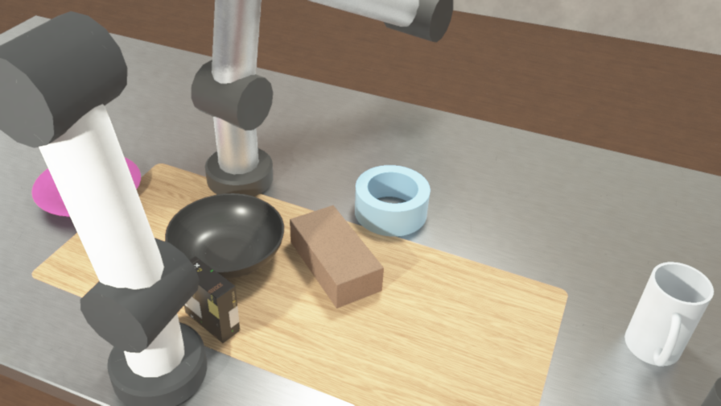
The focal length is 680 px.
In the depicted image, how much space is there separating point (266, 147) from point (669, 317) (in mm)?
679

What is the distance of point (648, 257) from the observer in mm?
983

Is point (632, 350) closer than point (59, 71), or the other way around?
point (59, 71)

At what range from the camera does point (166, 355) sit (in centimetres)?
73.9

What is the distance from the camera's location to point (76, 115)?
0.554 m

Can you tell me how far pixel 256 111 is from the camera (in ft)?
3.206

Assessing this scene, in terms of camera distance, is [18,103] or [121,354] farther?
[121,354]

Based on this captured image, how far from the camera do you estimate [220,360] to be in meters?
0.814

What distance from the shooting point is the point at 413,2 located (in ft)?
3.457

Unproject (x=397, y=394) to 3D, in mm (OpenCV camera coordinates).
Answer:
(42, 221, 786)

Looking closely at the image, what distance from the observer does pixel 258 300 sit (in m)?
0.890

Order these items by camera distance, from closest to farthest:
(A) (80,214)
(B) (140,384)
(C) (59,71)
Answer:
(C) (59,71) → (A) (80,214) → (B) (140,384)

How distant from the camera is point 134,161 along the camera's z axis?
111.5 cm

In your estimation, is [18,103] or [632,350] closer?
[18,103]

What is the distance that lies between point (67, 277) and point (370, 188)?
44.4 cm

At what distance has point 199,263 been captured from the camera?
823 mm

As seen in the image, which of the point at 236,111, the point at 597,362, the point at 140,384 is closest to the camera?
the point at 140,384

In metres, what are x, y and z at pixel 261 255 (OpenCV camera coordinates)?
(-0.137, 0.073, 0.943)

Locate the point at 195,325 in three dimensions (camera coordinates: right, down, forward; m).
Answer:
(-0.207, 0.153, 0.854)

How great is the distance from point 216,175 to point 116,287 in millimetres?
394

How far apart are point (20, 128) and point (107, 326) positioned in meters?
0.231

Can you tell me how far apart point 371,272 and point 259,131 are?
43.2 cm

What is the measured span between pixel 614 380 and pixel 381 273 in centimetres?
31.1
